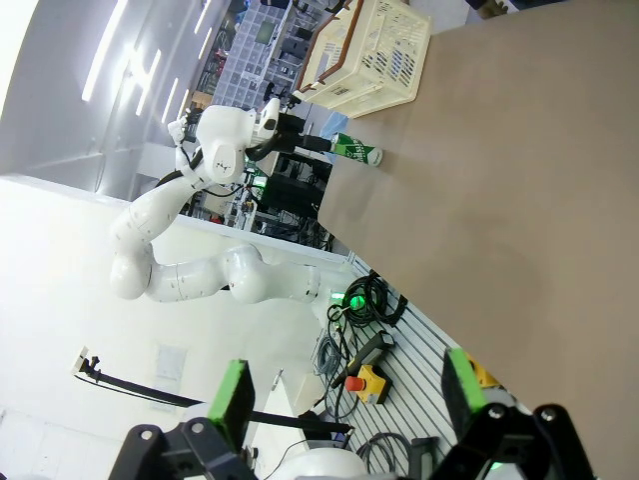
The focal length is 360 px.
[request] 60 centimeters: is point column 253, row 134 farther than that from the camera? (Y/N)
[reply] Y.
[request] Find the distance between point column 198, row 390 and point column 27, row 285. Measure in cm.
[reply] Approximately 86 centimeters.
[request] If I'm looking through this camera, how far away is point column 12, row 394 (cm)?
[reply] Approximately 124 centimeters.
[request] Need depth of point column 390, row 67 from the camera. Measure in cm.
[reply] Approximately 78 centimeters.
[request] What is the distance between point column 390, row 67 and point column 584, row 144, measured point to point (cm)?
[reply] Approximately 54 centimeters.
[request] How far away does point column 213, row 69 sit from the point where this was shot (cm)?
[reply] Approximately 457 centimeters.
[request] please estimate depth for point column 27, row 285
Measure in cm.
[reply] Approximately 116 centimeters.
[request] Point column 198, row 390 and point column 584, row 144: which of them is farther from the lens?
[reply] Point column 198, row 390.
